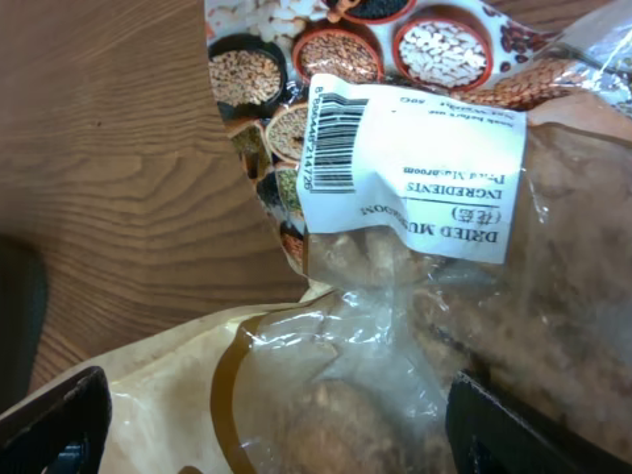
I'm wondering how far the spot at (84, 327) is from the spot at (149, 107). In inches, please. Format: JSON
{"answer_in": 5.6}
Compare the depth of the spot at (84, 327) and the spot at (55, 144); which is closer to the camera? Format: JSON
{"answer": "spot at (84, 327)"}
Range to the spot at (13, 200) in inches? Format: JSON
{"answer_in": 14.6}
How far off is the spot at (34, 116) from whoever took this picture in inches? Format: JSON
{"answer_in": 14.6}
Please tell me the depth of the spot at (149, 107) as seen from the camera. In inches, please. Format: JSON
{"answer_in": 9.8}
